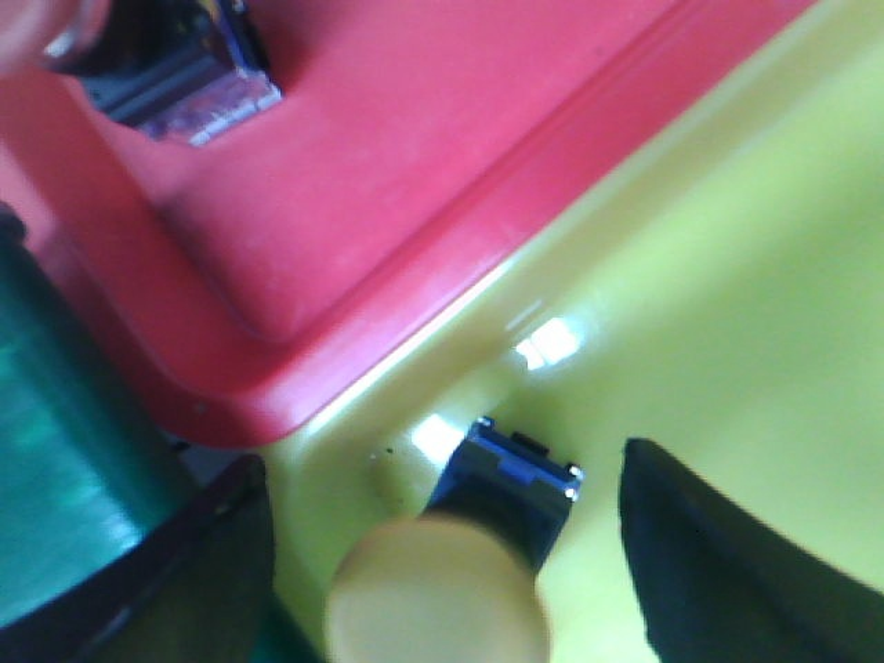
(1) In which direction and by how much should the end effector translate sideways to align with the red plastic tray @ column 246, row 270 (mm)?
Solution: left 53 millimeters
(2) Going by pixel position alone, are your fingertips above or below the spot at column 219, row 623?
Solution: above
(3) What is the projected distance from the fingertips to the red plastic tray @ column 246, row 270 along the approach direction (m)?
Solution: 0.078 meters
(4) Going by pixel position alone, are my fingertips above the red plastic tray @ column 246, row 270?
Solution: no
